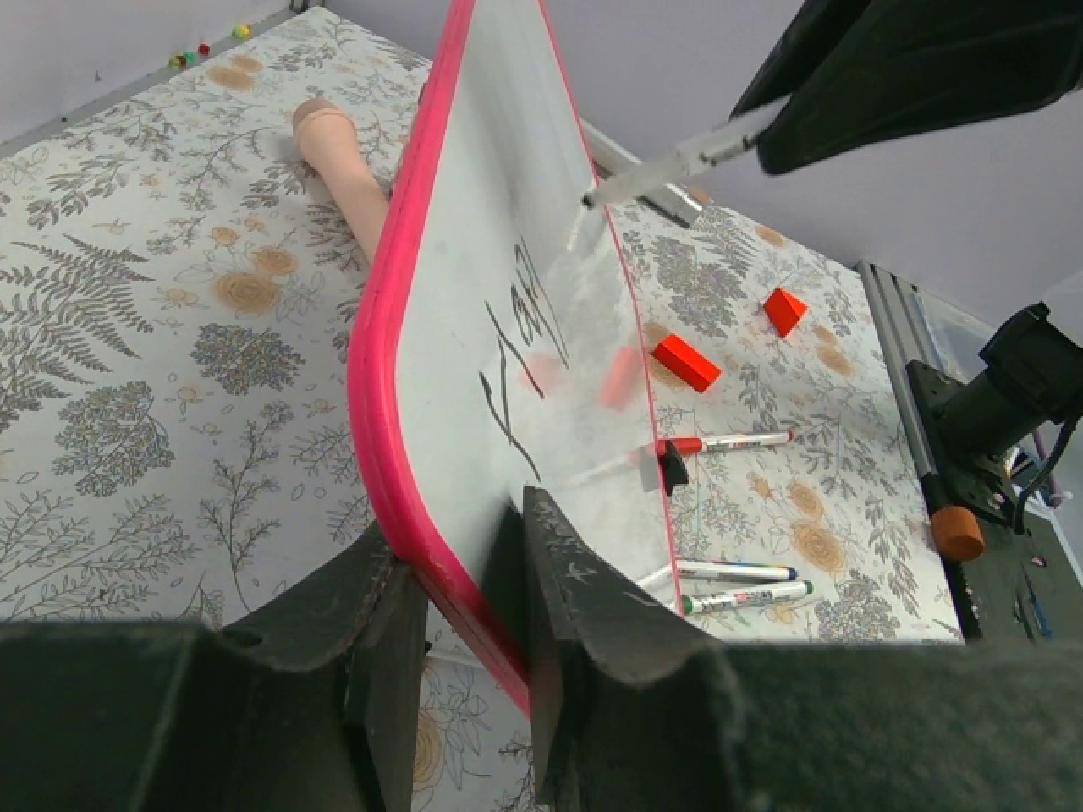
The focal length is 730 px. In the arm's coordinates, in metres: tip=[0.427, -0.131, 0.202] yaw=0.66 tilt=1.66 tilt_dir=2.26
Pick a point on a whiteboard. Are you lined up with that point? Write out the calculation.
Whiteboard: pixel (501, 398)
Spot straight below the gripper: (471, 505)
Gap right in the image ~ 0.003 m
Gap up in the image ~ 0.022 m
Image right, in the arm's axes = (cos(yaw), sin(yaw)) = (cos(0.66), sin(0.66)) = (0.790, 0.613)
Image up, in the arm's axes = (-sin(yaw), cos(yaw)) = (-0.613, 0.790)
Move = gap right * image right + gap up * image up = 0.003 * (0.790, 0.613) + 0.022 * (-0.613, 0.790) = (-0.011, 0.019) m
Target = tip + move = (0.427, -0.131) + (-0.011, 0.019) = (0.416, -0.112) m
Length of the move = sqrt((-0.011)**2 + 0.019**2) = 0.022 m
Lined up (within 0.02 m)? 0.022 >= 0.02, so no
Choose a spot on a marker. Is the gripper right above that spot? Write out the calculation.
Marker: pixel (755, 596)
Spot straight below the gripper: (471, 505)
Gap right in the image ~ 0.236 m
Gap up in the image ~ 0.137 m (measured in the arm's xy plane; from this camera angle, the point appears below the landing spot)
Image right, in the arm's axes = (cos(yaw), sin(yaw)) = (cos(0.66), sin(0.66)) = (0.790, 0.613)
Image up, in the arm's axes = (-sin(yaw), cos(yaw)) = (-0.613, 0.790)
Move = gap right * image right + gap up * image up = 0.236 * (0.790, 0.613) + 0.137 * (-0.613, 0.790) = (0.102, 0.253) m
Target = tip + move = (0.427, -0.131) + (0.102, 0.253) = (0.529, 0.122) m
Length of the move = sqrt(0.102**2 + 0.253**2) = 0.273 m
Lined up (within 0.02 m)? 0.273 >= 0.02, so no
